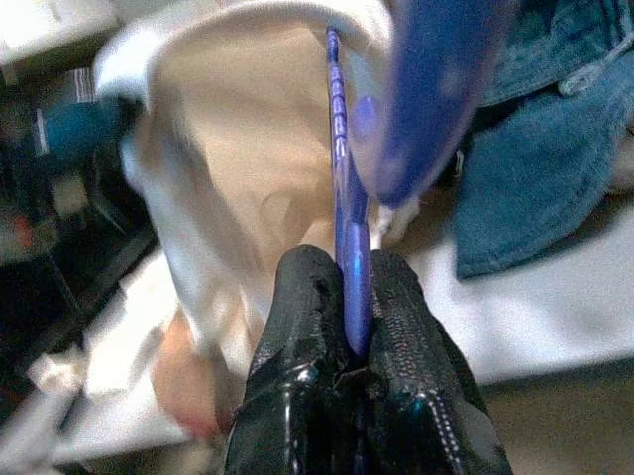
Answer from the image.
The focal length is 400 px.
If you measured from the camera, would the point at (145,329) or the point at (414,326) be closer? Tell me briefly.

That would be the point at (414,326).

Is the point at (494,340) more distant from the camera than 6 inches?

yep

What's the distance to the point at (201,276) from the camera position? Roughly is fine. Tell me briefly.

I'd say 10 inches.

